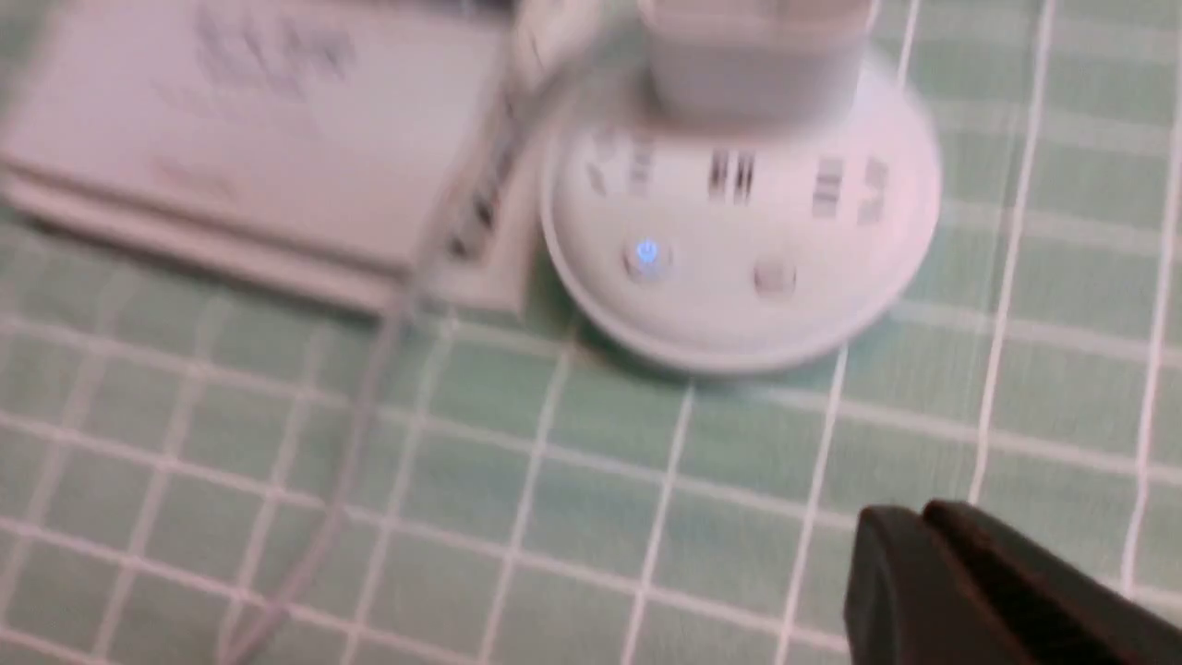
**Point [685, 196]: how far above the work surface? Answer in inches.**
about 1.2 inches

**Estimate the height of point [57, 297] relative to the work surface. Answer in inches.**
about 0.0 inches

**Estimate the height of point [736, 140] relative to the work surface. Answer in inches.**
about 1.2 inches

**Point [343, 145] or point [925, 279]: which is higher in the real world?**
point [343, 145]

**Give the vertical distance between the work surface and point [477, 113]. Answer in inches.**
about 1.3 inches

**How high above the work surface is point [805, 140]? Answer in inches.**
about 1.2 inches

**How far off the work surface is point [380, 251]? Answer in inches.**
about 1.5 inches

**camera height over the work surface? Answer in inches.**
about 11.6 inches

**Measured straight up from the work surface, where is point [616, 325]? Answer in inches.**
about 1.1 inches

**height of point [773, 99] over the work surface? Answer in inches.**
about 1.8 inches

